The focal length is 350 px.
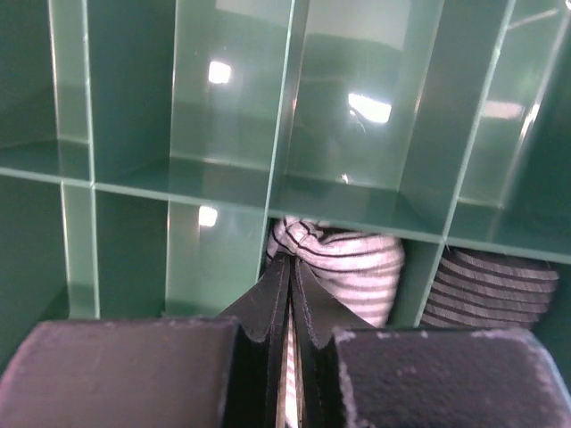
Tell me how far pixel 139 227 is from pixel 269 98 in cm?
8.5

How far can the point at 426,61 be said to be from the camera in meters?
0.16

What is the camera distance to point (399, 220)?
0.13 meters

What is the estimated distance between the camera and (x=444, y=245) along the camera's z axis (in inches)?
4.99

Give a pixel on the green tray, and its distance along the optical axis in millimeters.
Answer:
(224,134), 173 millimeters

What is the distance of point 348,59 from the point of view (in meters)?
0.16

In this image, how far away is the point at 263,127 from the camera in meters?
0.17

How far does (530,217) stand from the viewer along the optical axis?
0.15m

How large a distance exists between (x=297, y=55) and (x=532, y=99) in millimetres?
108

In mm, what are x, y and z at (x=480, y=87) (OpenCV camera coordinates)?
(57, -40, 106)

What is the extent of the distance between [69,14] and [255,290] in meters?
0.16

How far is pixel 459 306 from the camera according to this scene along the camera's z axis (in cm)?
12.9

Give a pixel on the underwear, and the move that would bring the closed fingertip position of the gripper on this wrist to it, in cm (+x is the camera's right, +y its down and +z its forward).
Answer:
(352, 265), offset (2.4, -0.1, -1.6)

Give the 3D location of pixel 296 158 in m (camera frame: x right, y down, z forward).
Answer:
(0.002, -0.030, 0.173)

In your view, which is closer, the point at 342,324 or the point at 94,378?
the point at 94,378

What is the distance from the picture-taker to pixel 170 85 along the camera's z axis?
0.17 m

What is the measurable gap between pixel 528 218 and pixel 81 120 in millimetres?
218

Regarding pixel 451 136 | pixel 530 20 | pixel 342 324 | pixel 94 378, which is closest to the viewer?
pixel 94 378
